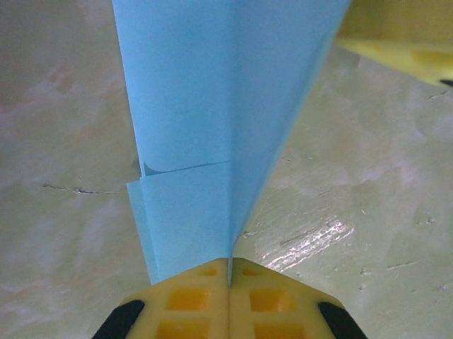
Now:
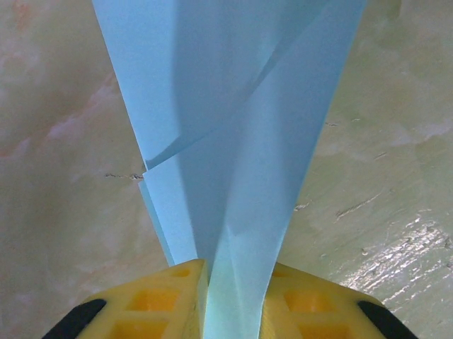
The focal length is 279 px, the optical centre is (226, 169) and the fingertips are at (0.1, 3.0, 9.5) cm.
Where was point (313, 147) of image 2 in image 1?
[269, 179]
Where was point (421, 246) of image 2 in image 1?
[343, 273]
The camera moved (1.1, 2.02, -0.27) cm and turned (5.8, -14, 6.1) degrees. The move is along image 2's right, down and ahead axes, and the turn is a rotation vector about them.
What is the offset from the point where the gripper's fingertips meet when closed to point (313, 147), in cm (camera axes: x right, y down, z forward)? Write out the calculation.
In image 1: (269, 179)
Lens distortion: small
Corrected for the turn = (269, 179) rotated by (-5.8, 14, -6.1) degrees = (346, 200)
Shift in y = 200 - 147 = 53 px
Pixels from centre = 200 - 169 = 31 px
Depth = (focal length * move down - pixels from centre * move ahead) / shift = (279 * 2.02 - 31 * (-0.27)) / 53 = (563.58 - (-8.37)) / 53 = 571.95 / 53 = 10.8 cm
Right of the camera = (x - centre x) * depth / focal length = (313 - 226) * 10.8 / 279 = 3.4 cm
Down from the camera = (y - centre y) * depth / focal length = (147 - 169) * 10.8 / 279 = -0.9 cm
Offset = (right, down, depth) - fingertips = (3.4, -0.9, 10.8) - (0.1, 3.0, 9.5) = (3.3, -3.9, 1.3) cm
Between the fingers? no
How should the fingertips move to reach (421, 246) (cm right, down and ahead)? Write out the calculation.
In image 1: (343, 273)
Lens distortion: small
Corrected for the turn = (343, 273) rotated by (-5.8, 14, -6.1) degrees = (458, 307)
Shift in y = 307 - 246 = 61 px
Pixels from centre = 307 - 169 = 138 px
Depth = (focal length * move down - pixels from centre * move ahead) / shift = (279 * 2.02 - 138 * (-0.27)) / 61 = (563.58 - (-37.26)) / 61 = 600.84 / 61 = 9.8 cm
Right of the camera = (x - centre x) * depth / focal length = (421 - 226) * 9.8 / 279 = 6.8 cm
Down from the camera = (y - centre y) * depth / focal length = (246 - 169) * 9.8 / 279 = 2.7 cm
Offset = (right, down, depth) - fingertips = (6.8, 2.7, 9.8) - (0.1, 3.0, 9.5) = (6.7, -0.3, 0.3) cm
Between the fingers? no
